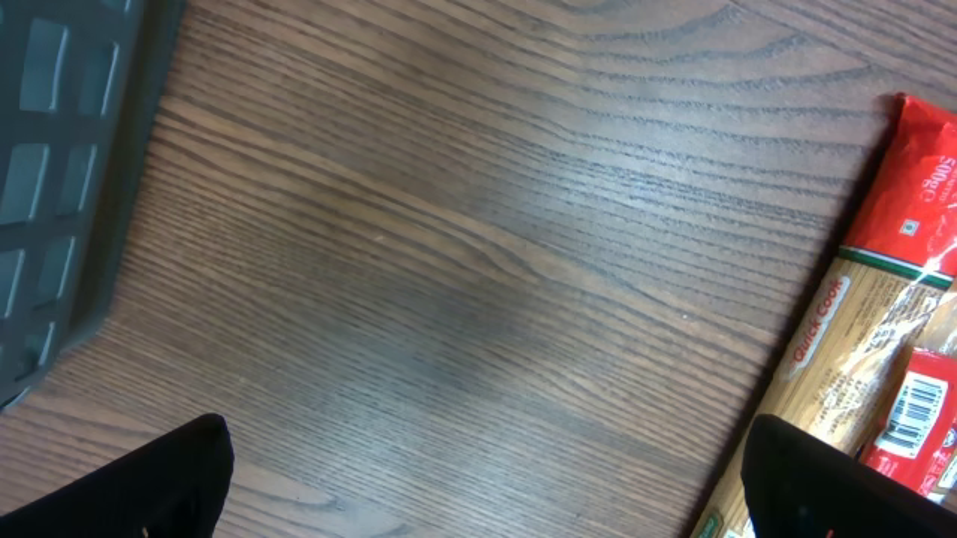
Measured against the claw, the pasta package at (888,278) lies right.
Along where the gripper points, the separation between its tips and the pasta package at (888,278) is 0.102 m.
